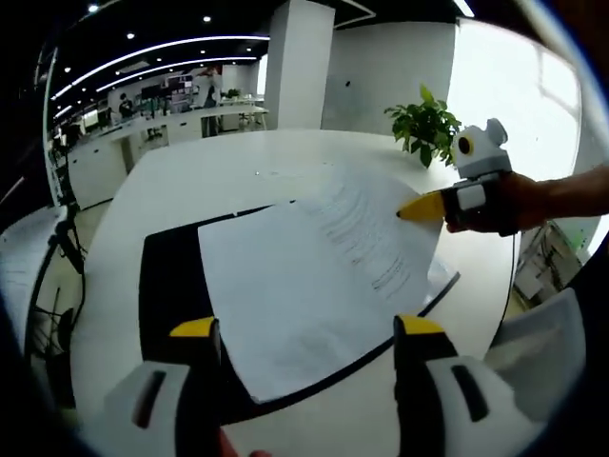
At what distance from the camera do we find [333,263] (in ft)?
0.918

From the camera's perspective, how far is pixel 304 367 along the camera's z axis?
0.167m

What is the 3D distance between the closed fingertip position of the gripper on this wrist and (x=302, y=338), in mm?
97

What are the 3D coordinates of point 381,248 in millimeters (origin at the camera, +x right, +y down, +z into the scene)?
(121, 31, 312)

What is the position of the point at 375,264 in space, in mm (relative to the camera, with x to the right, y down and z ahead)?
(102, 52, 282)

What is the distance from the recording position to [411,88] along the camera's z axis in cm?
187.9

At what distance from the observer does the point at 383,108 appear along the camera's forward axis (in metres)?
2.355

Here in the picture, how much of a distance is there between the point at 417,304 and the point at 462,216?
130 millimetres

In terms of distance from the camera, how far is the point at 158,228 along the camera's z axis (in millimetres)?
305

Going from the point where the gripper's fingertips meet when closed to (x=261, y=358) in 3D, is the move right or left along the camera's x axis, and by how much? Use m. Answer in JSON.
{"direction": "left", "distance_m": 0.050}

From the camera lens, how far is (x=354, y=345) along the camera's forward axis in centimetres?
18.7

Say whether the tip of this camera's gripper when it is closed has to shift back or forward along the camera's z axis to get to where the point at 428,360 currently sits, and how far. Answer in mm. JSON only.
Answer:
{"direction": "back", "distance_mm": 61}

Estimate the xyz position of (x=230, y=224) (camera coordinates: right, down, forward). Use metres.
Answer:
(-0.132, -0.008, 0.331)

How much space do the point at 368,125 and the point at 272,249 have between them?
305.3 cm

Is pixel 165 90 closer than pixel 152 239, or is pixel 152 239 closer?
pixel 152 239

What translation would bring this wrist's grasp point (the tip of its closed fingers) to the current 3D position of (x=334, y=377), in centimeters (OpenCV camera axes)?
(2.5, 9.2, 4.6)

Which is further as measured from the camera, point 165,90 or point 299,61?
point 165,90

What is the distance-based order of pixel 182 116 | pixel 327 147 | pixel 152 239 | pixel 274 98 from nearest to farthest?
pixel 152 239 → pixel 327 147 → pixel 182 116 → pixel 274 98

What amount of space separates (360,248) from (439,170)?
0.837 metres

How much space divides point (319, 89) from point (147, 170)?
109.09 inches

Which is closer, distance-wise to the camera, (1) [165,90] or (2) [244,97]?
(1) [165,90]

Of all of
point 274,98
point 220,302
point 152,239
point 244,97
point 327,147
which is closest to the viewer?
point 220,302

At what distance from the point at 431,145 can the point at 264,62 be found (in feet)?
21.570

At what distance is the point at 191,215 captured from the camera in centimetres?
34.4

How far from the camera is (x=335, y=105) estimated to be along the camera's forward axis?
3038 mm

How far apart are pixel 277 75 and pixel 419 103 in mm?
1921

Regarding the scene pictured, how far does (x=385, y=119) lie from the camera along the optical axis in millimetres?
2406
